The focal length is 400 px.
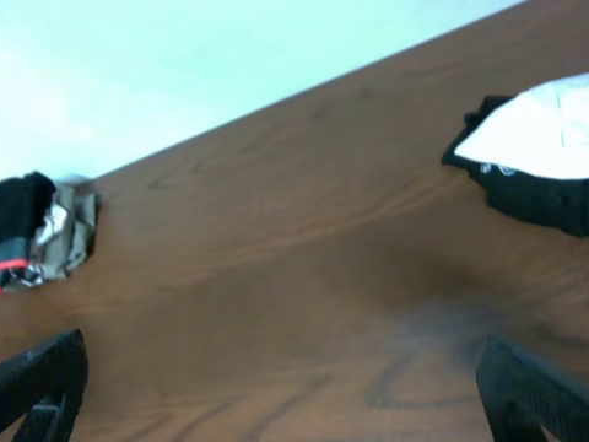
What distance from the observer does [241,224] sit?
0.605 m

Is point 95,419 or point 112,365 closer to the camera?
point 95,419

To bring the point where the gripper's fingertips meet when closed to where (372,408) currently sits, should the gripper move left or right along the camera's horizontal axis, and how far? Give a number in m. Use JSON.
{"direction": "right", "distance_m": 0.079}

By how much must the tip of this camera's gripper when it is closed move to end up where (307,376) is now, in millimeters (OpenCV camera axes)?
(17, 134, 337)

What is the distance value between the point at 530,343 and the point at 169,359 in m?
0.408

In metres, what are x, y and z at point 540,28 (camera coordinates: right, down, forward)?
(0.381, -0.298, 0.622)

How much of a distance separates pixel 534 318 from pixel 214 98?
0.614 meters

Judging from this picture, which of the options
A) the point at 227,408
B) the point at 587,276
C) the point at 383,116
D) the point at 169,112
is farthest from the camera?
the point at 169,112

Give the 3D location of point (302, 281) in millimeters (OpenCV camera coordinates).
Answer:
(10, 77, 506)

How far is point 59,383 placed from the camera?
83 mm

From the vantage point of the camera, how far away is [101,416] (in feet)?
1.617

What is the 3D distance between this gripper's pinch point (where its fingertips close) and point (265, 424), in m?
0.370

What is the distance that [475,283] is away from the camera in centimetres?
42.7

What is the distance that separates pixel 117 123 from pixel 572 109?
0.722 m

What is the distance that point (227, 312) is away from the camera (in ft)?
1.701

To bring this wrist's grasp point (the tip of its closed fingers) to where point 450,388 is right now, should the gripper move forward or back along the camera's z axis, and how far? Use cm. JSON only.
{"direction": "forward", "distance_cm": 28.2}

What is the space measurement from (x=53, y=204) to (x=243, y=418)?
520 millimetres

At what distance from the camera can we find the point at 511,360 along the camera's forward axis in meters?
0.084

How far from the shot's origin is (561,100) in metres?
0.453

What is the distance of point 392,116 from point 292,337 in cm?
37.3

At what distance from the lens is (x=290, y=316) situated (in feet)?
1.586

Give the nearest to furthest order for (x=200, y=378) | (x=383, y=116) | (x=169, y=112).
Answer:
(x=200, y=378)
(x=383, y=116)
(x=169, y=112)

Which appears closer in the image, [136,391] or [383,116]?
[136,391]

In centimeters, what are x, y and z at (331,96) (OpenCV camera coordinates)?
(6.6, -22.3, 71.5)

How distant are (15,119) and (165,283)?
17.90 inches

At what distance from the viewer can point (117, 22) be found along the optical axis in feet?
2.042

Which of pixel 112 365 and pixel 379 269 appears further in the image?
pixel 112 365
